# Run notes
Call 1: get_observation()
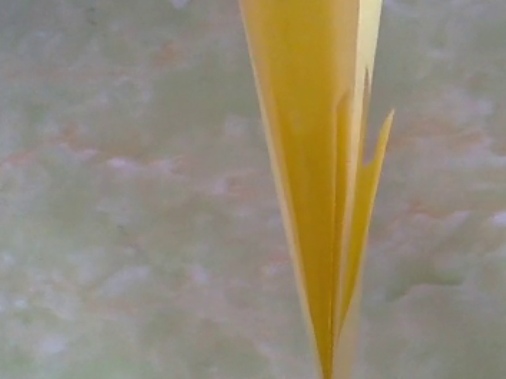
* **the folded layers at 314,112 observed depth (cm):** 9.6
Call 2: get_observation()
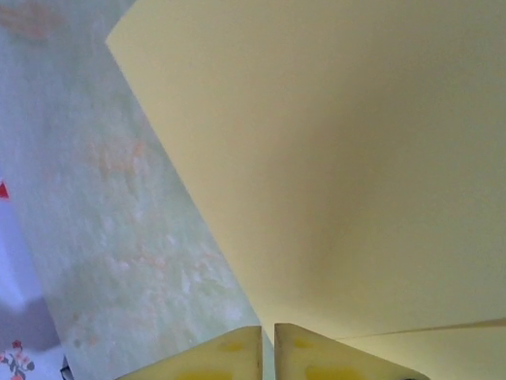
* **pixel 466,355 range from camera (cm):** 9.4
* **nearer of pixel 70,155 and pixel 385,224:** pixel 385,224
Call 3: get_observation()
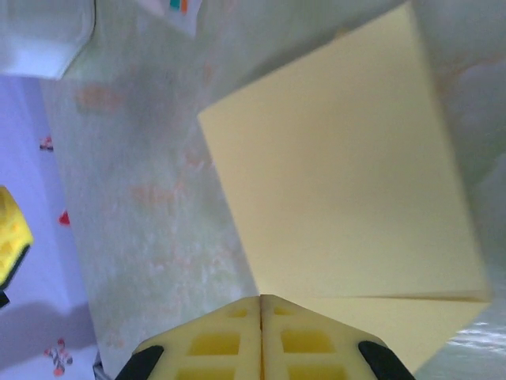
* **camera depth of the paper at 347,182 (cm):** 12.1
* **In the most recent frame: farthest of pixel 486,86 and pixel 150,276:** pixel 150,276
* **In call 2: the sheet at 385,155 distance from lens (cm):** 9.7
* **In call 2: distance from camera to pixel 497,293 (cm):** 8.4
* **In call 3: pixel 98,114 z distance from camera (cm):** 37.2
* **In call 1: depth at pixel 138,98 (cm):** 28.1
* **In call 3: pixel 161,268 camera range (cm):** 30.1
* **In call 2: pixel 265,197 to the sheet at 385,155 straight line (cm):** 5.1
